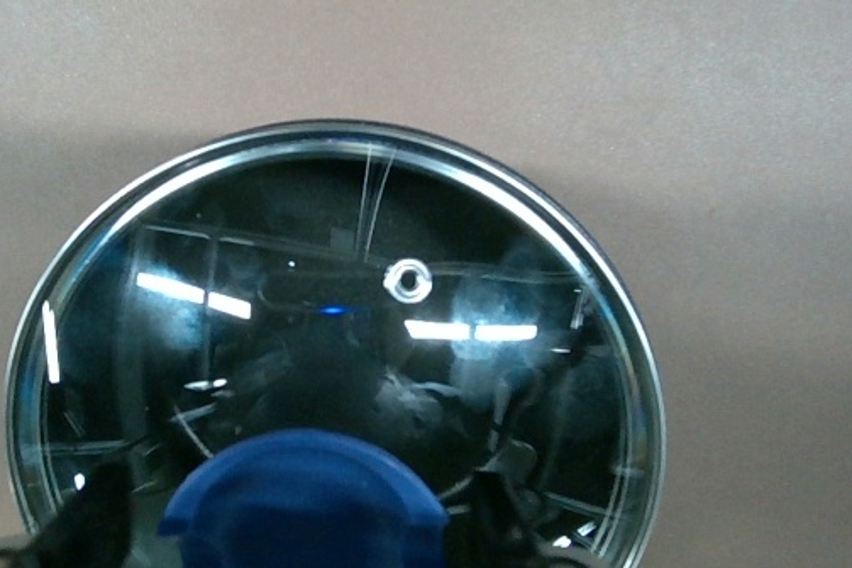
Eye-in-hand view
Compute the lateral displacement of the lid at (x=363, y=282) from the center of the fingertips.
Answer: Right: 0.6 inches
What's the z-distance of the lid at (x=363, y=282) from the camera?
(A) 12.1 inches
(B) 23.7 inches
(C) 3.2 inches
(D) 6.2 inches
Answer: (D)
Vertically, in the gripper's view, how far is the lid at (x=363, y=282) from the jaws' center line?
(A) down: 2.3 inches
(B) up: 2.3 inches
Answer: (B)
